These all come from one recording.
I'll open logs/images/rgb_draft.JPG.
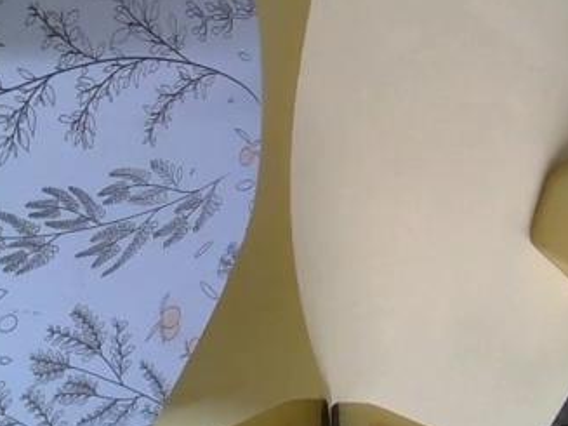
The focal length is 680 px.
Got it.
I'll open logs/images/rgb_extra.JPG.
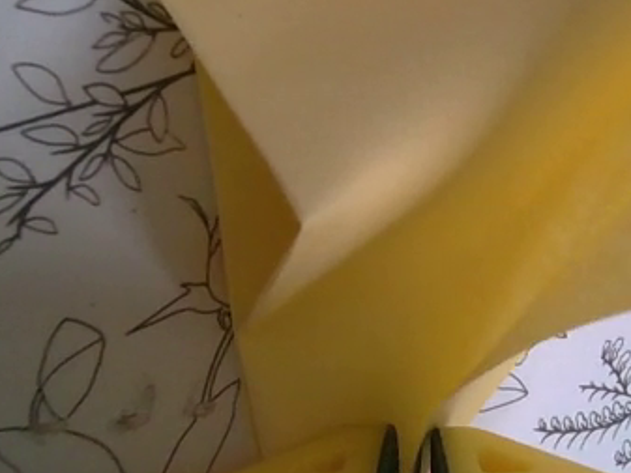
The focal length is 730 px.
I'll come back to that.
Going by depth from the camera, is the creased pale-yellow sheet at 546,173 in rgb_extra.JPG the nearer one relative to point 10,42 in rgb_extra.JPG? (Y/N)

N

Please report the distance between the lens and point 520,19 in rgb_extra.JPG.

Close to 9 cm.

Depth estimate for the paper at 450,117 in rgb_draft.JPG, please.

The depth is 10 cm.

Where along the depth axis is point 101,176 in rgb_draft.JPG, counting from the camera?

23 cm.

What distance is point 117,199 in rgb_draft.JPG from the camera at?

That's 24 cm.

